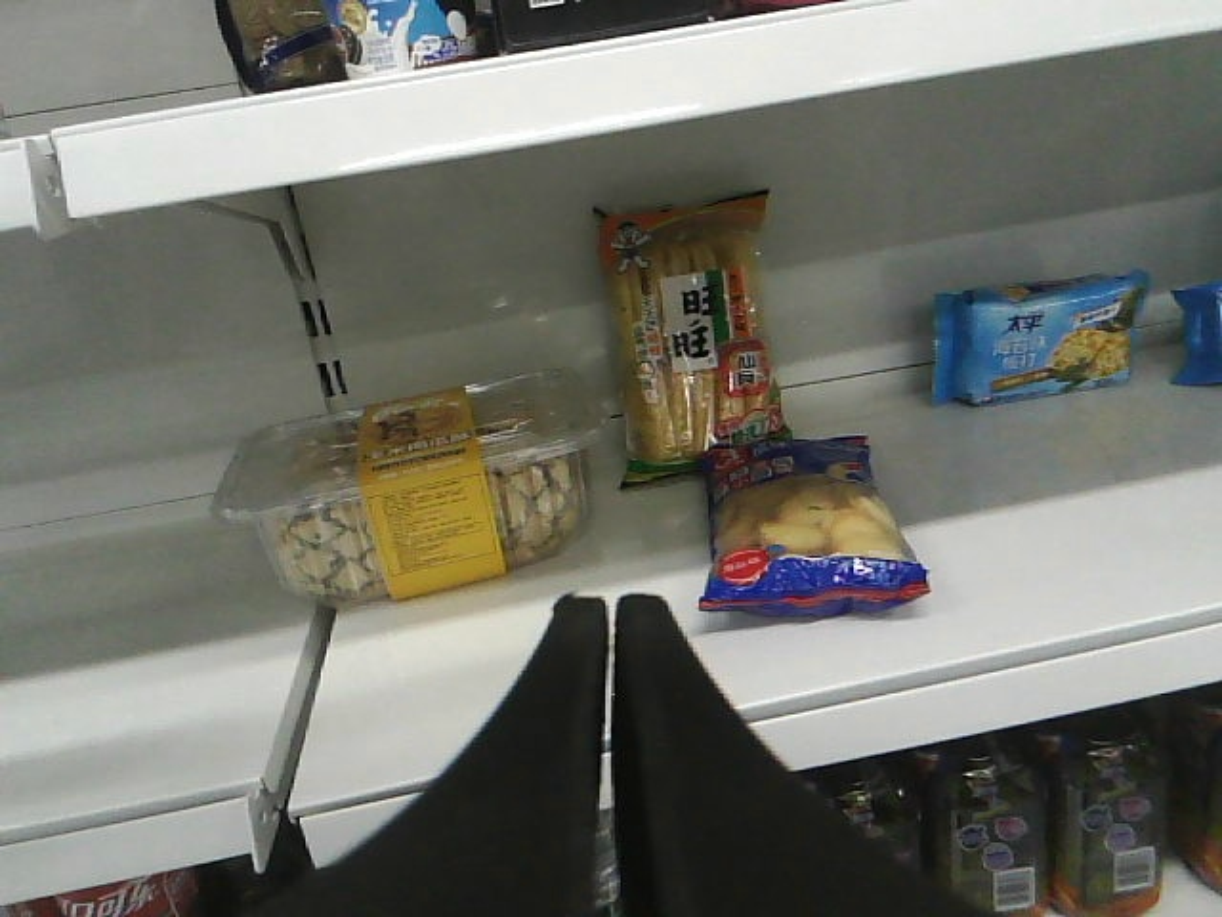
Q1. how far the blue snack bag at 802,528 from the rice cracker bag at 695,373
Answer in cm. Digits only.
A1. 19.5

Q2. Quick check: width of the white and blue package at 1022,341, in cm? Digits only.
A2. 8.5

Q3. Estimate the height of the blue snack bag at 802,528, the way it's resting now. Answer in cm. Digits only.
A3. 3.9

